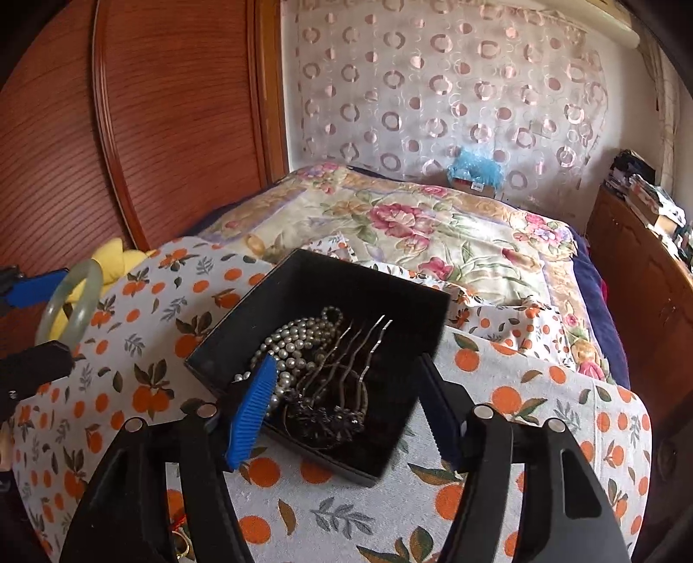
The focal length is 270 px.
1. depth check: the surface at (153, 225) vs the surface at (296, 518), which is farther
the surface at (153, 225)
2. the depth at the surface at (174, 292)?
265 millimeters
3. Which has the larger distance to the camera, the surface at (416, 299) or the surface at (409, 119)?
the surface at (409, 119)
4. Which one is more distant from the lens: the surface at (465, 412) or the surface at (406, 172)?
the surface at (406, 172)
